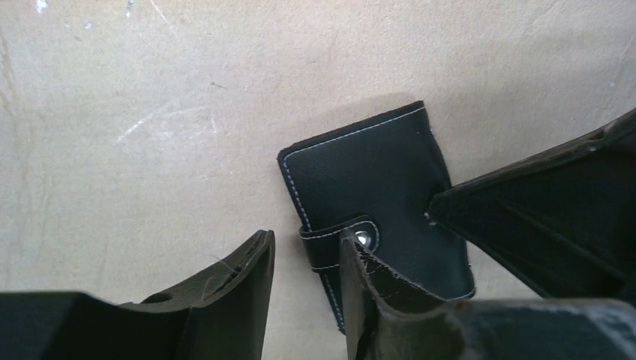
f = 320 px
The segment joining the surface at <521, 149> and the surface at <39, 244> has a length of 26.5 centimeters.
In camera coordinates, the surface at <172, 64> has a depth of 15.9 centimeters.
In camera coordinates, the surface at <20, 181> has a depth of 16.3 centimeters.
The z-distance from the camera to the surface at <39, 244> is 16.9 centimeters.
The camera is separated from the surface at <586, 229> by 10.4 centimeters.
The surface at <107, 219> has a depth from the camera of 16.9 centimeters.
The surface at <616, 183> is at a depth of 9.6 centimeters.
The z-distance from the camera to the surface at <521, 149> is 17.6 centimeters.
